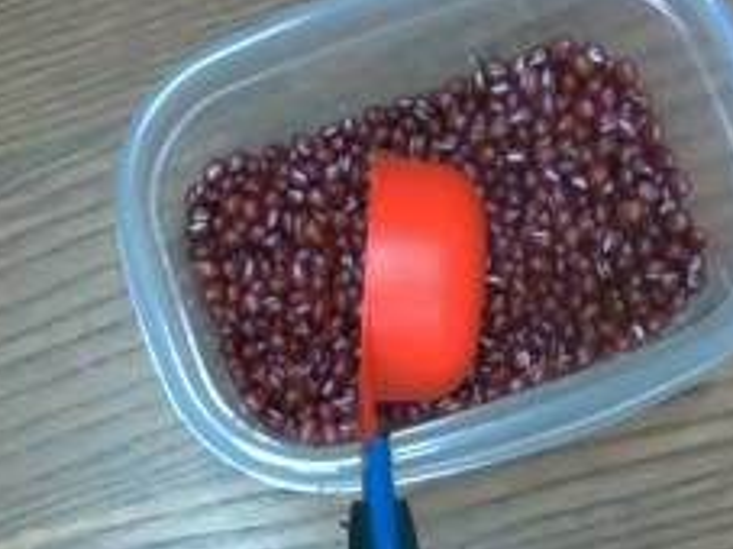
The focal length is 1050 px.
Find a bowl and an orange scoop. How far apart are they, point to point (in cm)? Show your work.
Bowl: pixel (366, 46), depth ≈ 27.1 cm
Orange scoop: pixel (424, 243), depth ≈ 25.0 cm
Gap across the image ≈ 5.6 cm
Depth gap = 27.1 − 25.0 = 2.1 cm
Distance = √(gap across the image² + depth gap²) = √(5.6² + 2.1²) = 6.0 cm
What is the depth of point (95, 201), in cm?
33.4
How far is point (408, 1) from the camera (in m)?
0.259
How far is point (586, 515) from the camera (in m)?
0.312
